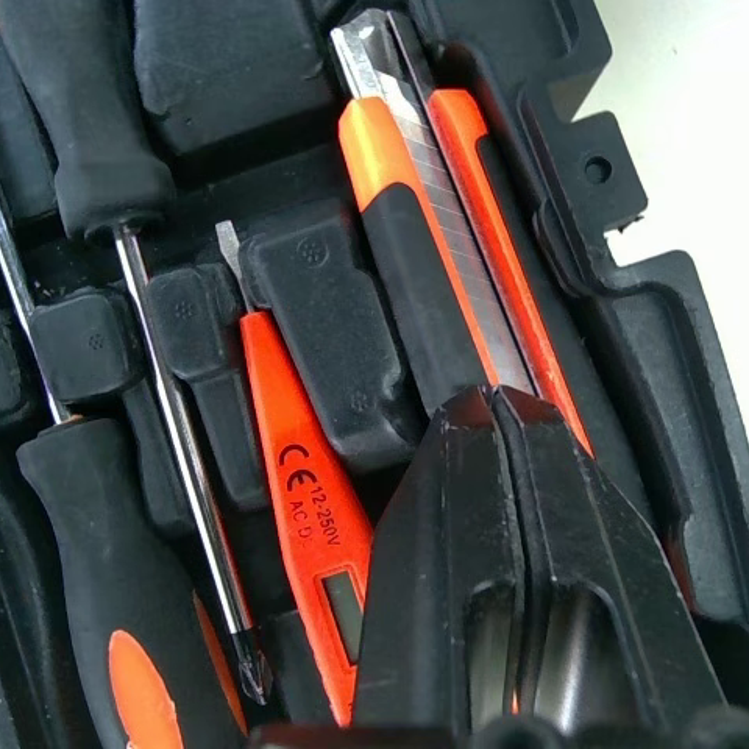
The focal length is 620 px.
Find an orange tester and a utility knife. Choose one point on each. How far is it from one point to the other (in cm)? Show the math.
Orange tester: pixel (303, 498), depth ≈ 10.9 cm
Utility knife: pixel (409, 220), depth ≈ 10.7 cm
Offset in the image plane ≈ 5.2 cm
Depth offset = 10.9 − 10.7 = 0.2 cm
Total distance = √(offset in the image plane² + depth offset²) = √(5.2² + 0.2²) = 5.2 cm
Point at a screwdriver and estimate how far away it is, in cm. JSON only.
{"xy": [81, 141], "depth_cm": 10.9}
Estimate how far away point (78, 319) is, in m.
0.108
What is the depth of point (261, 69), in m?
0.112
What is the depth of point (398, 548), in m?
0.063
